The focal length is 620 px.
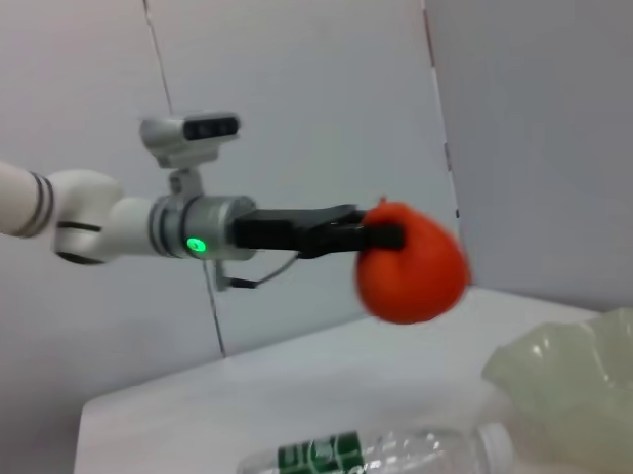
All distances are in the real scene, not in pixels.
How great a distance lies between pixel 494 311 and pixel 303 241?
17.76 inches

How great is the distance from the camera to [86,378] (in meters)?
0.826

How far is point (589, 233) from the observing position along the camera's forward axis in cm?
74.9

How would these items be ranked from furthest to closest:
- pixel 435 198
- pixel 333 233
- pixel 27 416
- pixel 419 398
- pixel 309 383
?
pixel 435 198
pixel 27 416
pixel 309 383
pixel 419 398
pixel 333 233

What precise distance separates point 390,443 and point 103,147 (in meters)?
0.567

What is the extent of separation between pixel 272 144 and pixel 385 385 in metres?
0.389

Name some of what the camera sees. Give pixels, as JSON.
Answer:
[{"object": "orange", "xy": [413, 266]}]

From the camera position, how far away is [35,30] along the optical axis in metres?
0.774

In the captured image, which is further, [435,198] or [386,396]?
[435,198]

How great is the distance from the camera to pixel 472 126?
0.894m

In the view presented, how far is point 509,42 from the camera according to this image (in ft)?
2.597

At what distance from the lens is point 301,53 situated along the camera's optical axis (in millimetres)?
874

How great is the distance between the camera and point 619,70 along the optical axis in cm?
66.1

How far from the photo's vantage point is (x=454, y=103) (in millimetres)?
918

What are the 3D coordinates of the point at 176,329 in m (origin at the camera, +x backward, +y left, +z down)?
(-0.859, 0.193, 0.127)

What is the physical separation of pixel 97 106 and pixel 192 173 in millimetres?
323

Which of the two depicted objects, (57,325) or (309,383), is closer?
(309,383)

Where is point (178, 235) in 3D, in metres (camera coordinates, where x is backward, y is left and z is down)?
(-0.537, 0.119, -0.001)
